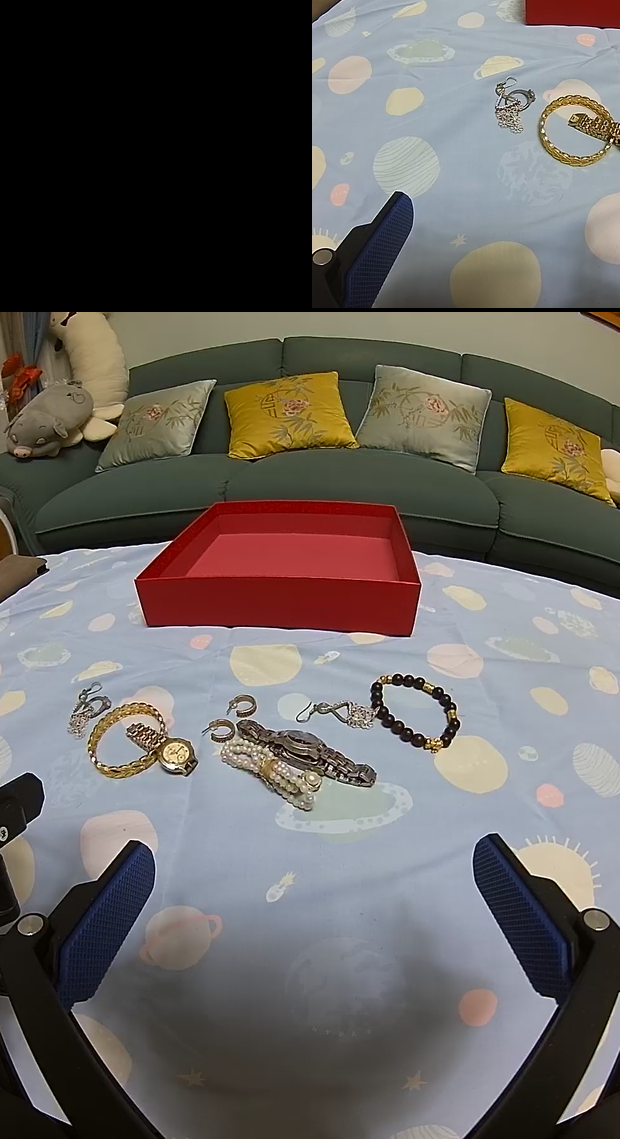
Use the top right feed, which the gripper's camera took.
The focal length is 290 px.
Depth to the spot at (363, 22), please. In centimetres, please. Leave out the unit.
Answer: 33.3
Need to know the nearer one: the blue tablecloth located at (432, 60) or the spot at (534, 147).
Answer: spot at (534, 147)
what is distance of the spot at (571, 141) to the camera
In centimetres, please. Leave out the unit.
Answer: 20.1
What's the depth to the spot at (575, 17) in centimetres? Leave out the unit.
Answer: 25.6
